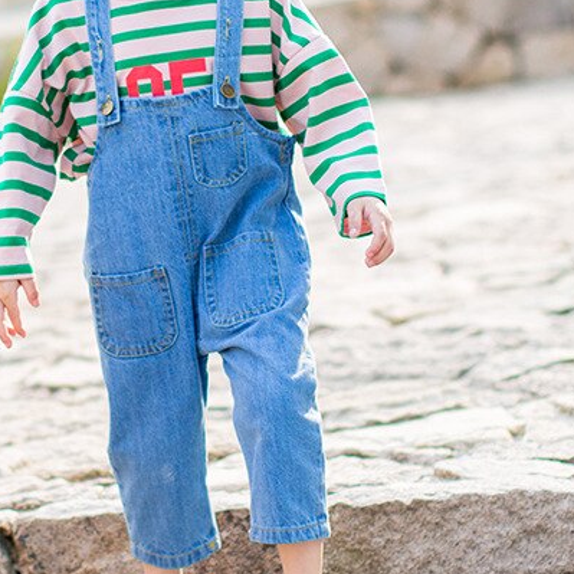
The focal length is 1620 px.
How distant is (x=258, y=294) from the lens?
7.47 ft

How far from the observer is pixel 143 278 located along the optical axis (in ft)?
7.49

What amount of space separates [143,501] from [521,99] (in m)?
5.61

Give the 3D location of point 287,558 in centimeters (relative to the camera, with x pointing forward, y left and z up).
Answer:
(234, 0, -39)

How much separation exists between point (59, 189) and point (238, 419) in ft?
13.4

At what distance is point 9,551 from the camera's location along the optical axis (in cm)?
258

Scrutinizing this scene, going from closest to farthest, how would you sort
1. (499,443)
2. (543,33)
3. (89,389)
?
(499,443)
(89,389)
(543,33)

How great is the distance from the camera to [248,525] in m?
2.55

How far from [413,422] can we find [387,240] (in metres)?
0.74

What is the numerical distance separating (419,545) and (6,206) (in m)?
0.82

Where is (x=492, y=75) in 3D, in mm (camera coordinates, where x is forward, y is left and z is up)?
(8306, -1055, 1084)

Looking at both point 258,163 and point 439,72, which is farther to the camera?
point 439,72

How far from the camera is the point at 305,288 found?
2337mm

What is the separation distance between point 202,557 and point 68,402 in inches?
38.2

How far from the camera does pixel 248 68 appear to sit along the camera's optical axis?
90.8 inches

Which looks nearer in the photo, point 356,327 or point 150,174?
point 150,174

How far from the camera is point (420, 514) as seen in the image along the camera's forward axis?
8.29 feet

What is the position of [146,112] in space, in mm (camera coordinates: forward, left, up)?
(2283, 199, 246)

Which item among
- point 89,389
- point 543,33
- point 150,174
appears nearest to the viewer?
point 150,174

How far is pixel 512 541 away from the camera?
251 centimetres

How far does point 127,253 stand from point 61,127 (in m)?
0.24

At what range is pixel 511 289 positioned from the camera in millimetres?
3863
